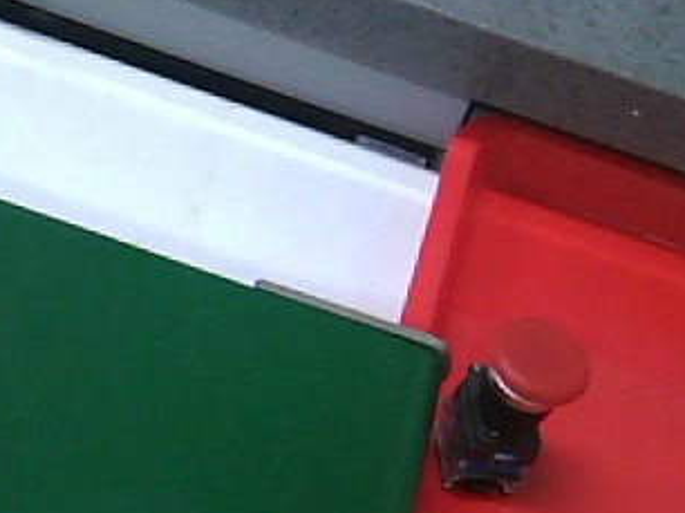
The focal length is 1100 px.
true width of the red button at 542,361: 35mm
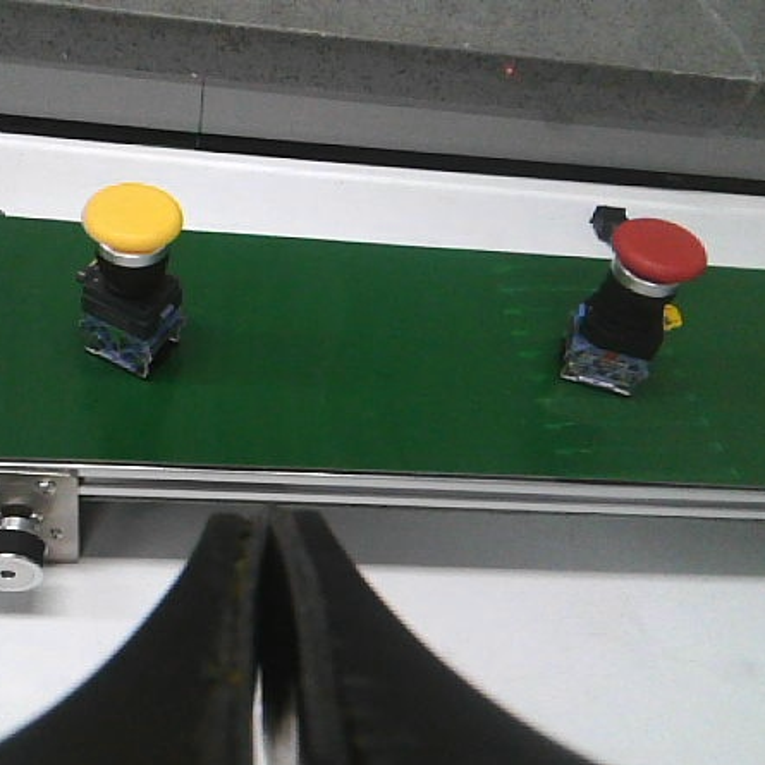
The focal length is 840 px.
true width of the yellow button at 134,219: 38mm
